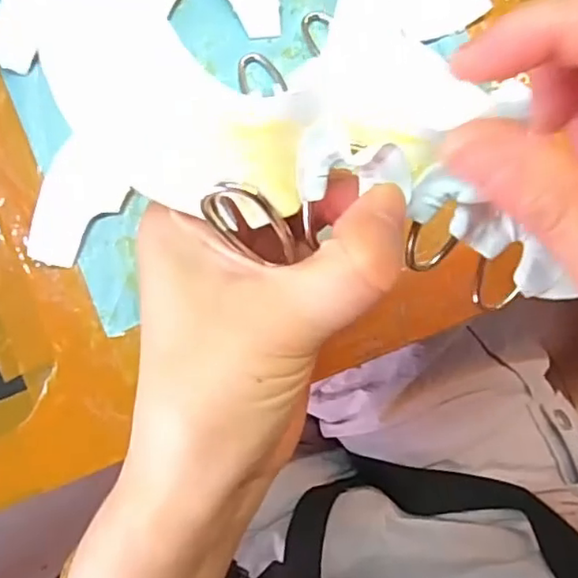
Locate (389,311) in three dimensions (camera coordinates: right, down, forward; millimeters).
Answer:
(44, 9, 267)

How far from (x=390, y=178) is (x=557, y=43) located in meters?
0.05

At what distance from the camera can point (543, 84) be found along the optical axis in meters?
0.14

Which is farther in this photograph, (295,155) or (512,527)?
(512,527)

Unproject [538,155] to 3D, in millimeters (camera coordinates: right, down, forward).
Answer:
(53, -28, 128)

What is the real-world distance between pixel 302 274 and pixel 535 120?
0.226 feet

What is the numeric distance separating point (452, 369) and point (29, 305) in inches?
9.93

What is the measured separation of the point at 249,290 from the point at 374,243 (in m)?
0.04

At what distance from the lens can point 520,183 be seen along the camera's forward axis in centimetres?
13.0

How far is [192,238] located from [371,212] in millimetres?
53

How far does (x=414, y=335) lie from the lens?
0.27 m

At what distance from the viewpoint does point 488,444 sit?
0.40m

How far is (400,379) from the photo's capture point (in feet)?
1.23

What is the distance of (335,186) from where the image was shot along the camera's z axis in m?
0.17

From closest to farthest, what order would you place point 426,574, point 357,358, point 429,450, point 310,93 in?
point 310,93, point 357,358, point 426,574, point 429,450

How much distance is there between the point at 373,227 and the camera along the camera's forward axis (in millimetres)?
149

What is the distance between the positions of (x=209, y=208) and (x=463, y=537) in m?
0.31

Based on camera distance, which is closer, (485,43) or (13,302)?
(485,43)

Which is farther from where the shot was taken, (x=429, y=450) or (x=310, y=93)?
(x=429, y=450)

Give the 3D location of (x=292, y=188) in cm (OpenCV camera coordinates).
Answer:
(0.1, -2.6, 15.7)

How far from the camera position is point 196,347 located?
0.547ft

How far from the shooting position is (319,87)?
6.13 inches

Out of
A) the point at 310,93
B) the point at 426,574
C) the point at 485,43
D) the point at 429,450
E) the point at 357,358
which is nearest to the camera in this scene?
the point at 485,43
